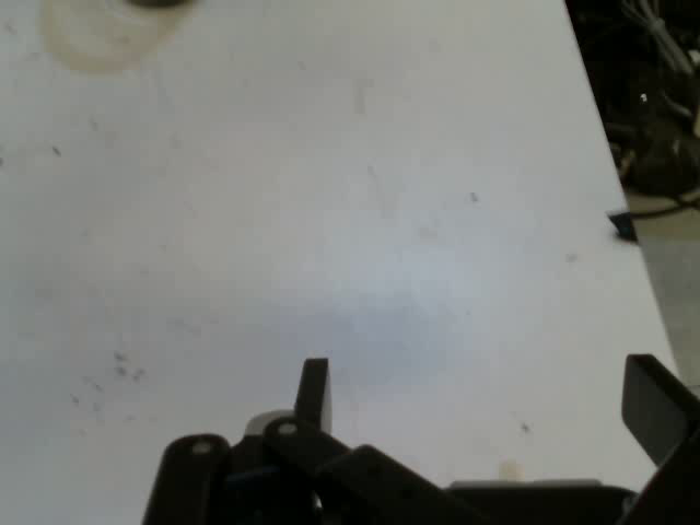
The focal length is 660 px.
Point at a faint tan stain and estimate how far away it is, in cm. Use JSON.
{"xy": [97, 37], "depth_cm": 34.2}
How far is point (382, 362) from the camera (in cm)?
29.8
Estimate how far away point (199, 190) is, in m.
0.320
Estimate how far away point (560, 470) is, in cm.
28.6
